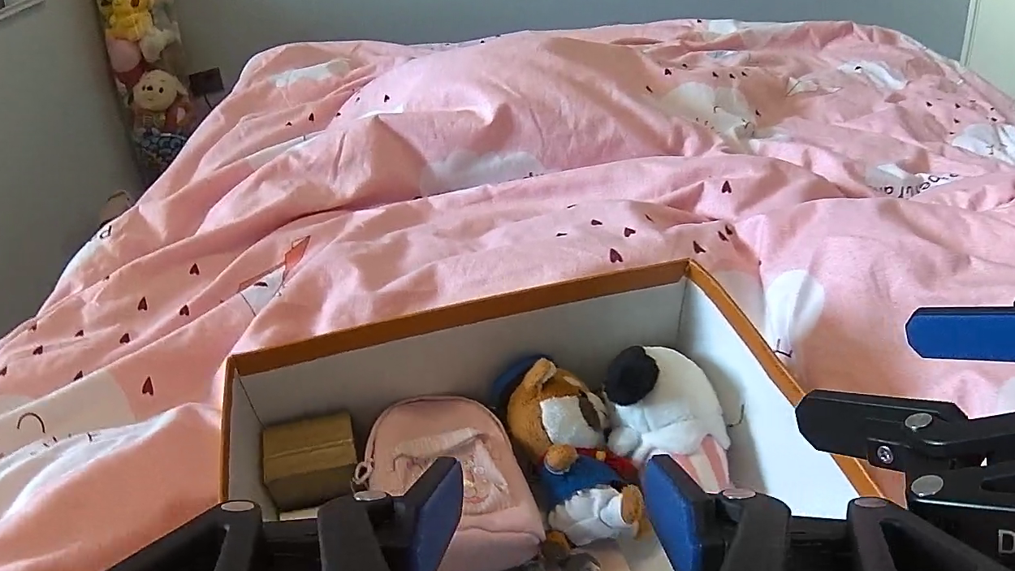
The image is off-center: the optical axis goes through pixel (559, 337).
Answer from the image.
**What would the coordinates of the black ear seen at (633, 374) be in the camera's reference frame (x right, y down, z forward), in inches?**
1.7, 1.1, 13.4

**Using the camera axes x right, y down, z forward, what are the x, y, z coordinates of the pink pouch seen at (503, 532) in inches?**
-1.1, 4.2, 11.8

